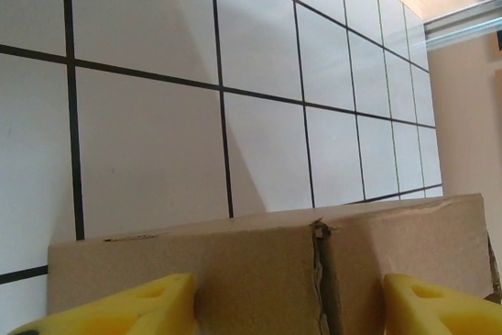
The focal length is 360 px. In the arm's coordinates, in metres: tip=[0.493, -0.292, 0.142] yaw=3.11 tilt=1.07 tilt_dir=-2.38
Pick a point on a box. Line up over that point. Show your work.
Box: at (289, 305)
Where the gripper would land: (285, 292)
Offset right in the picture ~ -0.013 m
Offset up in the picture ~ 0.000 m
Picture right, in the arm's axes = (cos(yaw), sin(yaw)) = (cos(3.11), sin(3.11)) = (-1.000, 0.032)
Picture up, in the arm's axes = (-sin(yaw), cos(yaw)) = (-0.032, -1.000)
Move = offset right * picture right + offset up * picture up = -0.013 * (-1.000, 0.032) + 0.000 * (-0.032, -1.000) = (0.013, 0.000) m
Goal = tip + move = (0.493, -0.292) + (0.013, 0.000) = (0.506, -0.292) m
Length of the move = sqrt(0.013**2 + 0.000**2) = 0.013 m
Lined up already (within 0.02 m)? 0.013 < 0.02, so yes
